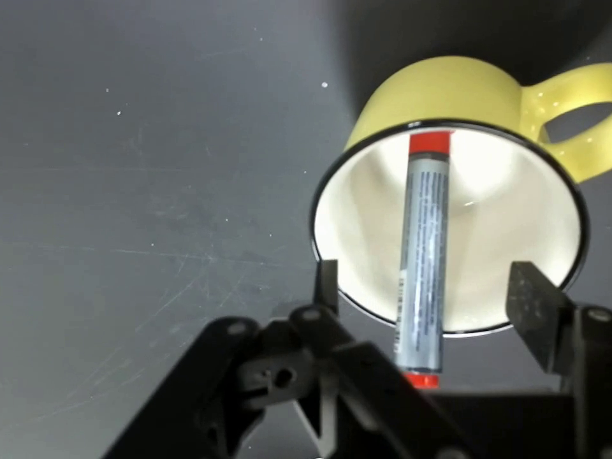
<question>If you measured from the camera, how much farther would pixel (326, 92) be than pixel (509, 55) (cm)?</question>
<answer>3.2 cm</answer>
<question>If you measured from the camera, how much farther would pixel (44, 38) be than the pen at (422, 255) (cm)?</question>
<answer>8.4 cm</answer>
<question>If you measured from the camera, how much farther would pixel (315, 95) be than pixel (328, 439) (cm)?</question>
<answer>13.6 cm</answer>
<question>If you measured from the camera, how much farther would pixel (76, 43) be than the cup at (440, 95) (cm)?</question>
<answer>9.3 cm</answer>
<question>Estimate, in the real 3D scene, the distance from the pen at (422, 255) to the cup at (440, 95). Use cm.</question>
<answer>5.9 cm</answer>
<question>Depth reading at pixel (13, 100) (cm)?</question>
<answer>28.8 cm</answer>
